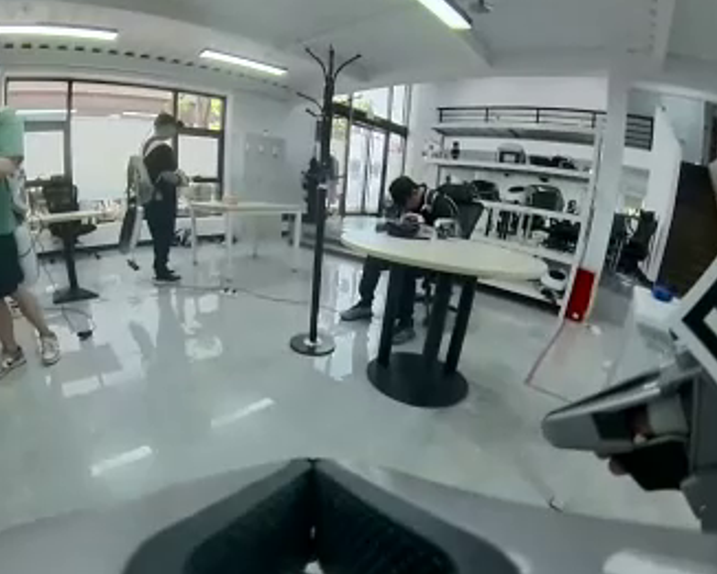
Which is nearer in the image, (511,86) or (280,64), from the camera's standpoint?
(280,64)

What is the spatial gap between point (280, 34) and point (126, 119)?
101.17 inches

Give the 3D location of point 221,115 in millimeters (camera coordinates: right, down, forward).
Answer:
(-2187, -2883, 4893)

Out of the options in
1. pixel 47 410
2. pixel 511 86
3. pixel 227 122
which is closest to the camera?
pixel 47 410

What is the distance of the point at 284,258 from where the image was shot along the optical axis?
13.856 ft

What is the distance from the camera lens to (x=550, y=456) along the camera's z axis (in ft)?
4.048

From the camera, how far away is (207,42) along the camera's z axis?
3448 millimetres

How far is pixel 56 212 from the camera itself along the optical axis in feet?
10.204

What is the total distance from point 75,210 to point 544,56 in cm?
585.3

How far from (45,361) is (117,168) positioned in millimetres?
3849

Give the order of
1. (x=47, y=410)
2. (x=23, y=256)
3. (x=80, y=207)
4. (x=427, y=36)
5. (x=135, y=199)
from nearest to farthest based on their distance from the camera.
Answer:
(x=47, y=410)
(x=23, y=256)
(x=135, y=199)
(x=427, y=36)
(x=80, y=207)

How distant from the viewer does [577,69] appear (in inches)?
117.14

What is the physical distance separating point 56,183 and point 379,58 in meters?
4.429

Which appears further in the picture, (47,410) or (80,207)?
(80,207)

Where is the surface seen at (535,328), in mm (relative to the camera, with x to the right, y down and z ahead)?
(1522, 339, 2715)

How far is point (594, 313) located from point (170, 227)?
4491 mm

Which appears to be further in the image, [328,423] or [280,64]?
[280,64]

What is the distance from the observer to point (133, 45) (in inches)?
125.02

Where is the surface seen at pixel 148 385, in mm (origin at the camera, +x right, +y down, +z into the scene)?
(-994, 468, 1347)

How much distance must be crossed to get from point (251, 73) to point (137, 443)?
17.909 feet

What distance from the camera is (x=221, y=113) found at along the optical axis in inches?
192.29

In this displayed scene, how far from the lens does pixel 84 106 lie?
11.116 ft

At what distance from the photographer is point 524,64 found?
329.4 cm
